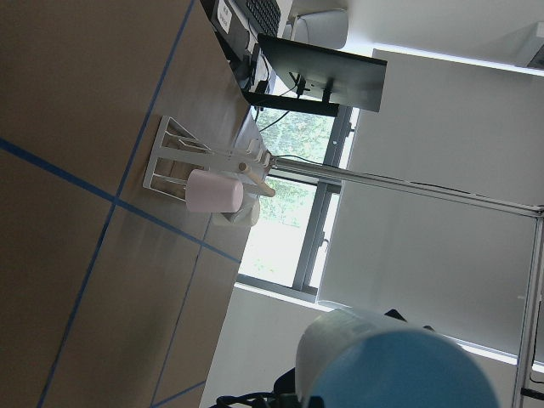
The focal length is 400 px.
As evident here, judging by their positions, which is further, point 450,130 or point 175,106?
point 450,130

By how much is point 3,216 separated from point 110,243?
206mm

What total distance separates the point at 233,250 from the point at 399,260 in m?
1.54

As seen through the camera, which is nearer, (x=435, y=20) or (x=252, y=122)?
(x=252, y=122)

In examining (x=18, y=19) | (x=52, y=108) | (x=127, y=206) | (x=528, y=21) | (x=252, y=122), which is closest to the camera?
(x=18, y=19)

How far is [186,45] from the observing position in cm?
71.3

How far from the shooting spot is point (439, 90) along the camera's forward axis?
2.68m

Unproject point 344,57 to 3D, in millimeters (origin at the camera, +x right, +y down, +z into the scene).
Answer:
(167, -345, 916)

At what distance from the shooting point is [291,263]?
2.75 meters

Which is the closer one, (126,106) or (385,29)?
(126,106)

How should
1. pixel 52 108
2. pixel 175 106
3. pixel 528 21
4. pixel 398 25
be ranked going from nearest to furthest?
pixel 52 108 < pixel 175 106 < pixel 528 21 < pixel 398 25

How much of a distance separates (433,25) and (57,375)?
8.318 ft

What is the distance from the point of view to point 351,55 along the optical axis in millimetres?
913

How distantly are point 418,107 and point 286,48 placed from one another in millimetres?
1997

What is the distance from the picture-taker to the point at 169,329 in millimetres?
920

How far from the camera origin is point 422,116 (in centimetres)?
267.4

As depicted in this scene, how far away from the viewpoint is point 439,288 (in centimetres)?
240.2

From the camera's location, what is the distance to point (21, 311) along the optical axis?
0.48 m

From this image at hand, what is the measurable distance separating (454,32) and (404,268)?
1.45 m

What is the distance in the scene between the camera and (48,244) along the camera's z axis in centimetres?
50.3

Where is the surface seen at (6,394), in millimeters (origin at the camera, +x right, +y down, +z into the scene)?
(-330, 234, 487)

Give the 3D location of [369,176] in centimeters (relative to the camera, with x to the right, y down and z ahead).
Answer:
(33.3, -10.3, 135.7)

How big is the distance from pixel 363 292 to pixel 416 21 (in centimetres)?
167.0
